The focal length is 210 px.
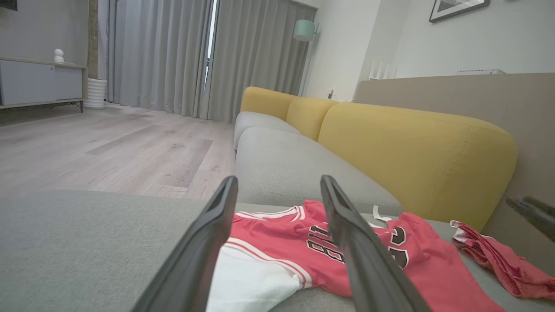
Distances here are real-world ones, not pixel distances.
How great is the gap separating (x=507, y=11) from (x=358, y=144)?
3.399 feet

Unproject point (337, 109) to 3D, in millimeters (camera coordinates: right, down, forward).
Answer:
(425, -404, 1506)

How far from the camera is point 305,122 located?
6.621 ft

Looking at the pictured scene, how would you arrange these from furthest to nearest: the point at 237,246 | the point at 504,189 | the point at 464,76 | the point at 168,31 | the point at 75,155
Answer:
the point at 168,31 > the point at 75,155 > the point at 464,76 > the point at 504,189 > the point at 237,246

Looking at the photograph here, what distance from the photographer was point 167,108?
329.6cm

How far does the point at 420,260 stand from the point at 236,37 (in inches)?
142.55

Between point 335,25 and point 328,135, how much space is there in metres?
1.76

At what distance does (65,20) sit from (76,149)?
6.332 ft

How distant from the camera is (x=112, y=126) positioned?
6.501 feet

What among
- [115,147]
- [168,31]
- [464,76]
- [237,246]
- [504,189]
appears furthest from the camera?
[168,31]

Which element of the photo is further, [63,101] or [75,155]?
[63,101]

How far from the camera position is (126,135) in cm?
183.3

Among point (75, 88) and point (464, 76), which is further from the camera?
point (75, 88)

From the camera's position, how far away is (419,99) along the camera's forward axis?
3.951 ft

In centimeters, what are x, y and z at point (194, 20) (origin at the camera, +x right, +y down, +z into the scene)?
(-120.8, -210.7, 299.4)

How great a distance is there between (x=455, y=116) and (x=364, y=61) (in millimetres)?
1263

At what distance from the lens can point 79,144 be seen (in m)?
1.44

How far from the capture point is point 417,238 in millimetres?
416

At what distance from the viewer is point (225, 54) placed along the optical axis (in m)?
3.21

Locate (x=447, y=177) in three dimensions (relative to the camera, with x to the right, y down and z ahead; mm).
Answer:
(555, 35, 681)

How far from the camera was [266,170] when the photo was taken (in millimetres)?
729

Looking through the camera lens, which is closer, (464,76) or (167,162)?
(464,76)

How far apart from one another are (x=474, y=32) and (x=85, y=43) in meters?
3.75
